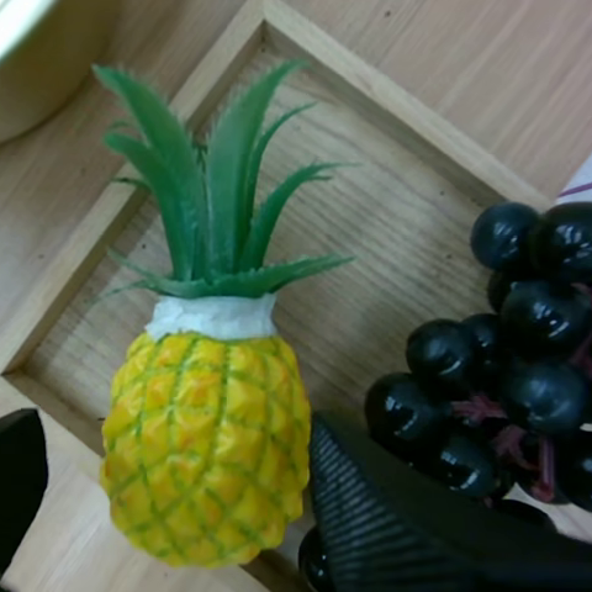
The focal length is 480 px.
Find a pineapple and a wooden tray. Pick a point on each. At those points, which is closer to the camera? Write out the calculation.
Pineapple: at (207, 428), depth: about 11.3 cm
Wooden tray: at (398, 210), depth: about 16.4 cm
Comparison: 11.3 < 16.4
Answer: pineapple
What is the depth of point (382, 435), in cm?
13.5
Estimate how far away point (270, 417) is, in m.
0.118
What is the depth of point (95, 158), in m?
0.179
